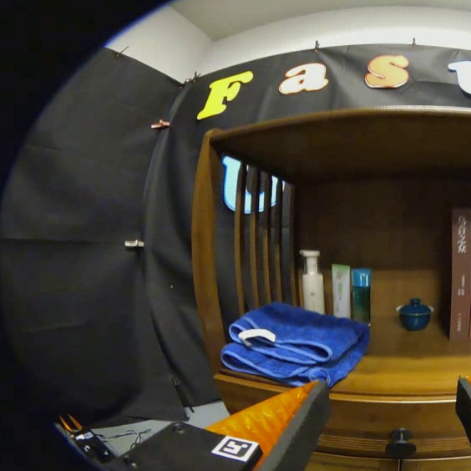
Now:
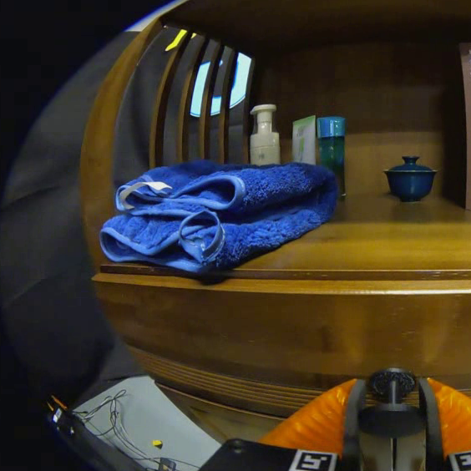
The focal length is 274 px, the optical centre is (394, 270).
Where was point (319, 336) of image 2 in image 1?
[370, 416]
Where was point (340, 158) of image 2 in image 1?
[367, 301]
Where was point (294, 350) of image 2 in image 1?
[358, 424]
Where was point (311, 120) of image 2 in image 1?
[347, 269]
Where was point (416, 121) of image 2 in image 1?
[420, 261]
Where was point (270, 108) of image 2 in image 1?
[316, 255]
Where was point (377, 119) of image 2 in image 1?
[393, 260]
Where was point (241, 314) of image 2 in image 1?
[336, 410]
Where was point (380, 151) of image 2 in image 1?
[394, 285]
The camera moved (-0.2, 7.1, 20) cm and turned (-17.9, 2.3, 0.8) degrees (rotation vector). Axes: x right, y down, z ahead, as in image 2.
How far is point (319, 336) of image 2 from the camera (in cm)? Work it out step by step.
Same point in image 1: (370, 416)
Lens distortion: too large to triangulate
Depth by eye: about 12.5 cm
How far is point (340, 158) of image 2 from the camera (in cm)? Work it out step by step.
Same point in image 1: (367, 301)
Lens distortion: too large to triangulate
Depth by eye: about 33.7 cm
